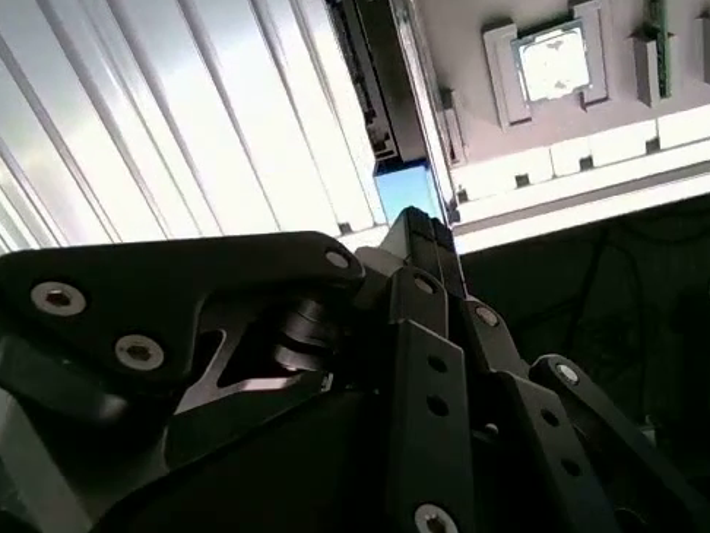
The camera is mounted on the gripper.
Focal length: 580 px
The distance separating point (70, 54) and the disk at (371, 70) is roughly 248 mm.
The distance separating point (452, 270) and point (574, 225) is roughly 263 mm.
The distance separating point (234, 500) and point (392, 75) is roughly 157 mm.
